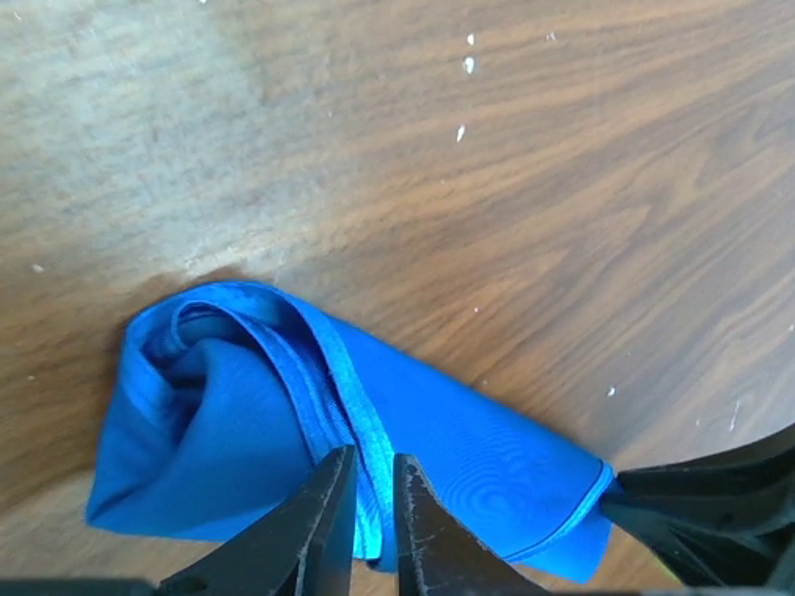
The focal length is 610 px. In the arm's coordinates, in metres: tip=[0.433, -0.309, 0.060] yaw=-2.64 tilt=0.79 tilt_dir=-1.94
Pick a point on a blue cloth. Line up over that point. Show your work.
Blue cloth: at (242, 381)
Spot straight below the gripper: (345, 443)
Gap right in the image ~ -0.022 m
Gap up in the image ~ 0.020 m
Image right, in the arm's axes = (cos(yaw), sin(yaw)) = (cos(-2.64), sin(-2.64)) = (-0.877, -0.481)
Image up, in the arm's axes = (-sin(yaw), cos(yaw)) = (0.481, -0.877)
Move = gap right * image right + gap up * image up = -0.022 * (-0.877, -0.481) + 0.020 * (0.481, -0.877) = (0.029, -0.007) m
Goal = tip + move = (0.433, -0.309) + (0.029, -0.007) = (0.462, -0.316) m
Length of the move = sqrt(0.029**2 + (-0.007)**2) = 0.030 m
Lined up to begin with (within 0.02 m)? 0.030 >= 0.02, so no
